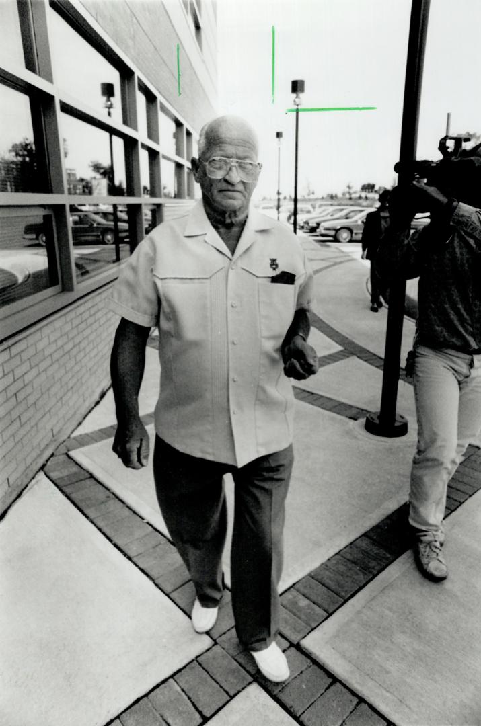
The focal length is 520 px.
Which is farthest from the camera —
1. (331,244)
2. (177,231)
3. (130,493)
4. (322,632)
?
(331,244)

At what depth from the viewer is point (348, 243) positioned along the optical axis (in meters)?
24.2

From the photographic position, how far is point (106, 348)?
5191mm

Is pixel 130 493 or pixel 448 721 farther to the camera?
pixel 130 493

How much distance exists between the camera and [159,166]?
7.78 metres

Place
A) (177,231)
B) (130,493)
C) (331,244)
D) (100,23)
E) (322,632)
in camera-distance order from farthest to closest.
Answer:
(331,244) > (100,23) > (130,493) > (322,632) > (177,231)

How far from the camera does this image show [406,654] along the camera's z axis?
6.77 feet

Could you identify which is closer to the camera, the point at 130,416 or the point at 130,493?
the point at 130,416

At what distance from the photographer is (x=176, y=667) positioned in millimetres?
1991

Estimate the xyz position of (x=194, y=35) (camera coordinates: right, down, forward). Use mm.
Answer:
(-1004, -7078, 11148)

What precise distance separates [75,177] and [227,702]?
13.9ft

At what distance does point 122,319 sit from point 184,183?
9871 millimetres

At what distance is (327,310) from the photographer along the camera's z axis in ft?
28.4

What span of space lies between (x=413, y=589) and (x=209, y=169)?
2063 mm

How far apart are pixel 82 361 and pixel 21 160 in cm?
161

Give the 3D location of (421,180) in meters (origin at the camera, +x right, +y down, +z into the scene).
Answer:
(0.93, -0.94, 2.64)

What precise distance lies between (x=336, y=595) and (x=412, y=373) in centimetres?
115

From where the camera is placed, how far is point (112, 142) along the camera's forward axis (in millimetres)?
5773

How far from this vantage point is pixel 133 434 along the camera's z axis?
1.87 metres

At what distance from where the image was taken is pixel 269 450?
1.84 metres

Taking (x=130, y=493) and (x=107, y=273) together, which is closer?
(x=130, y=493)

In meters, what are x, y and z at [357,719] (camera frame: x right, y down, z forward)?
(0.41, 1.24, 1.80)

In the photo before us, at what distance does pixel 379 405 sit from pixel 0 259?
3277 millimetres
